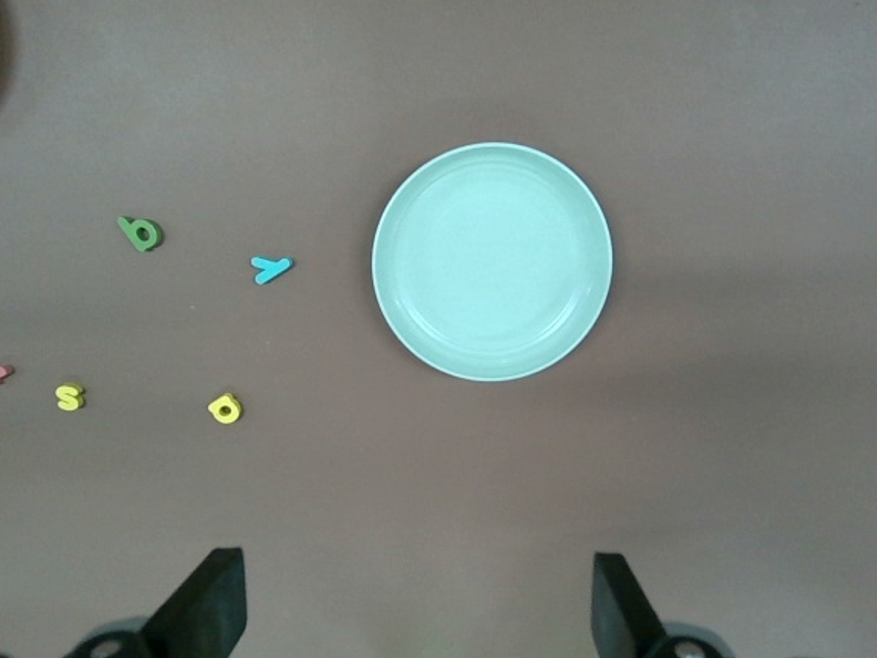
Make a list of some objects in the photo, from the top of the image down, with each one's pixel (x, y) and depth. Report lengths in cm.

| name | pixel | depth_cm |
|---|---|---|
| light turquoise plate | [492, 260] | 50.9 |
| yellow letter | [69, 395] | 54.1 |
| yellow letter | [225, 409] | 55.5 |

